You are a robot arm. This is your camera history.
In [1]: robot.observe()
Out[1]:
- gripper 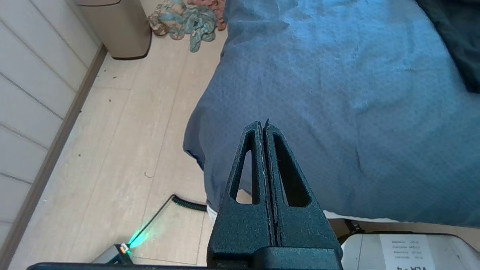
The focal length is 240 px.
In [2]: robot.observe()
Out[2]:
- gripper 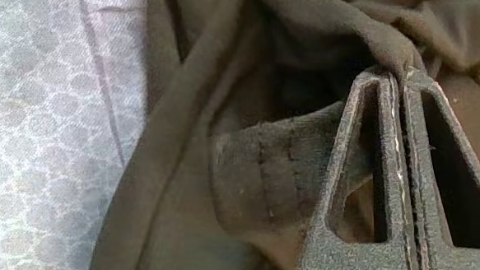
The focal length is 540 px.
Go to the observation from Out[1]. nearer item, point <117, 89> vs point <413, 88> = point <413, 88>
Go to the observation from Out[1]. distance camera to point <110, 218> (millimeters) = 890
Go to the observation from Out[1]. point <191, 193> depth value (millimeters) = 925
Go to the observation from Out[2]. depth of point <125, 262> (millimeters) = 139
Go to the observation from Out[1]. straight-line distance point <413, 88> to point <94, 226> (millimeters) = 1024
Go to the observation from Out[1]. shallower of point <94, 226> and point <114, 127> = point <94, 226>
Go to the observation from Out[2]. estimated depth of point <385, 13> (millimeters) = 162
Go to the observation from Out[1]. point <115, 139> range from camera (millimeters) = 1016
